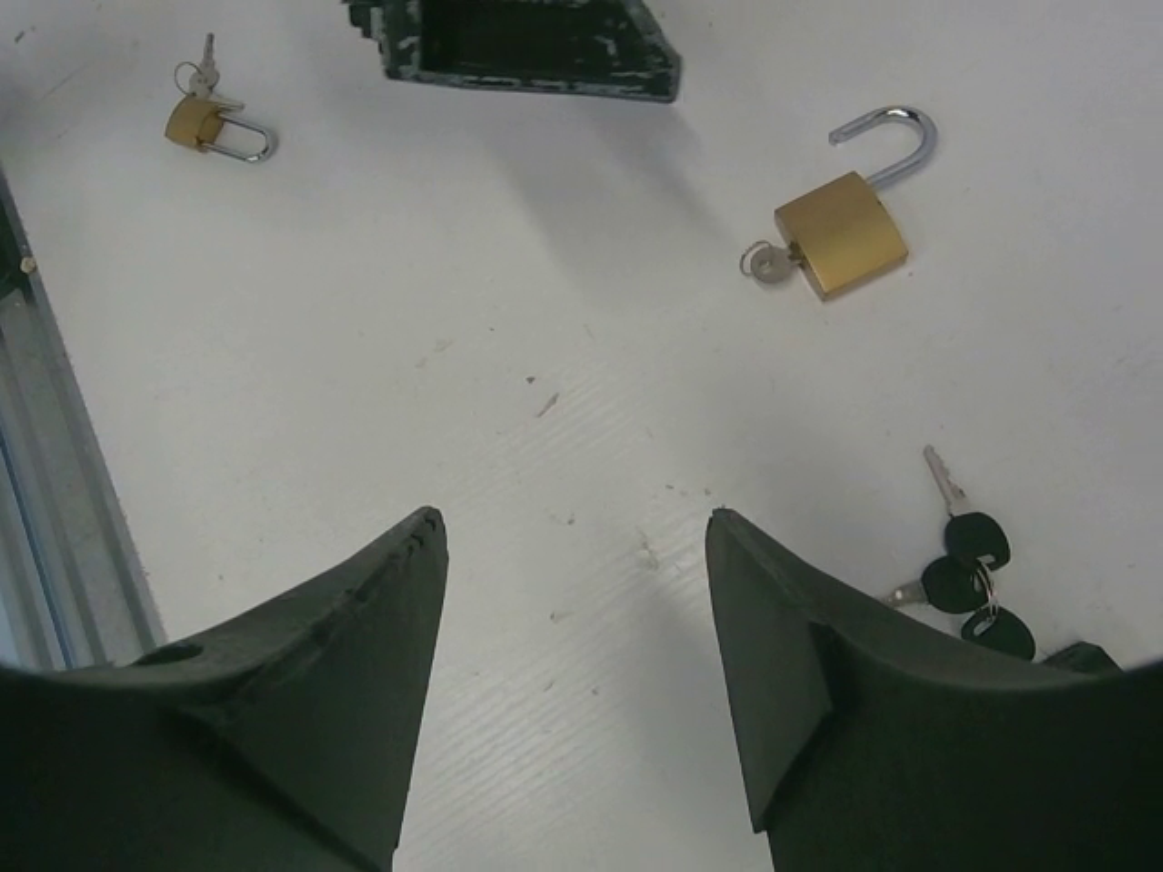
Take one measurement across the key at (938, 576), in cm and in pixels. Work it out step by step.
Real size ≈ 2.0 cm
Endpoints: (935, 608), (941, 557)
Size in pixels = √((941 − 935)² + (608 − 557)²) = 51 px
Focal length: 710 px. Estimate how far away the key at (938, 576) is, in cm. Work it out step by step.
Distance = focal length × real size ÷ size in pixels = 710 × 2.0 ÷ 51 = 27.8 cm
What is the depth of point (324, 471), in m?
0.362
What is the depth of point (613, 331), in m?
0.340
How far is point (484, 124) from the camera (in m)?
0.387
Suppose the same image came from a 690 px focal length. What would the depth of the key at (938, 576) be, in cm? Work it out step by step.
Distance = focal length × real size ÷ size in pixels = 690 × 2.0 ÷ 51 = 27.1 cm
